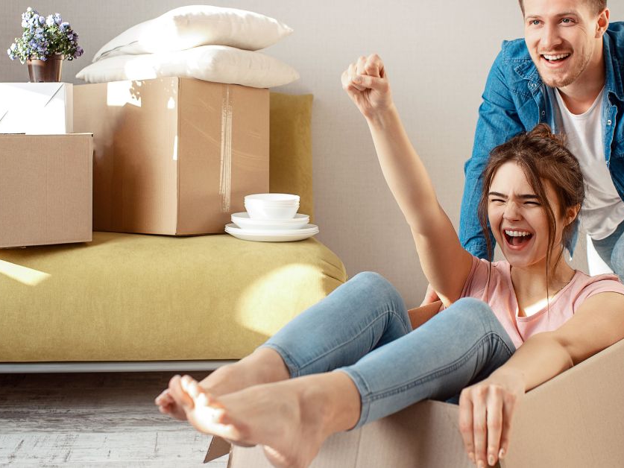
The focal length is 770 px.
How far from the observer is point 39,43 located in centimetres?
208

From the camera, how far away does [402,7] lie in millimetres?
2805

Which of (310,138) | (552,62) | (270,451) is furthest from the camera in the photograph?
(310,138)

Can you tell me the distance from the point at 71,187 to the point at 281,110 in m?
0.90

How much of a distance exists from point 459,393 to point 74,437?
1.06m

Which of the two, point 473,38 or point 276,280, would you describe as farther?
point 473,38

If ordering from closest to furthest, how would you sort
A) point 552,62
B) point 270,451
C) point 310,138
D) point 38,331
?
point 270,451
point 552,62
point 38,331
point 310,138

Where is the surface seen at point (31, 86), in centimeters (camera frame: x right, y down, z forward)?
(-75, -40, 203)

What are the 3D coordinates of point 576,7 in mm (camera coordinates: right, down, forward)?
(506, -435, 1503)

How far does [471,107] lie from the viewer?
289cm

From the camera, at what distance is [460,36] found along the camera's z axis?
9.33ft

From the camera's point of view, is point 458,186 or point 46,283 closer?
point 46,283

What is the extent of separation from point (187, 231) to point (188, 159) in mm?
202

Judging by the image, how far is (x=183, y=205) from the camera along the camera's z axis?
82.6 inches

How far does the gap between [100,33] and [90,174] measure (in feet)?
2.87

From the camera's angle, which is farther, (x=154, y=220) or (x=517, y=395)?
(x=154, y=220)

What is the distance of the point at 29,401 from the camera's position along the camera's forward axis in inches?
81.0

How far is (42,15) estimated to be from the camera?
2.60 meters

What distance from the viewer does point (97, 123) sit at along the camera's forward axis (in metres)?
2.25

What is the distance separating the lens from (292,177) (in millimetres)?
2594

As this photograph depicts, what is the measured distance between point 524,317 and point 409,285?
4.87ft

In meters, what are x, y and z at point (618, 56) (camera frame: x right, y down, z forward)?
(0.65, -0.38, 1.67)

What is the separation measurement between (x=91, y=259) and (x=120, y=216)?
13.5 inches
